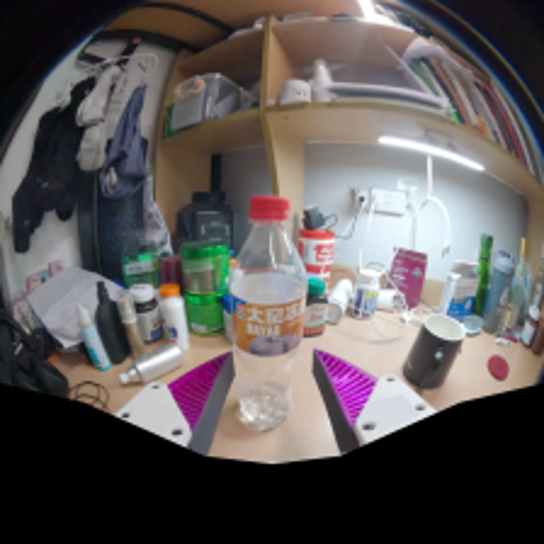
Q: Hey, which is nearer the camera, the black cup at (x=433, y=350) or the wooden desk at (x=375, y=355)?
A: the black cup
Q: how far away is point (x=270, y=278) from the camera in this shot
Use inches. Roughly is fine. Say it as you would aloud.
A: six inches
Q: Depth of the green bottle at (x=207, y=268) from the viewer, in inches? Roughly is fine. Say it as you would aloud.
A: fourteen inches
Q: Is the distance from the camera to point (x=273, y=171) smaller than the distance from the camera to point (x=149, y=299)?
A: no
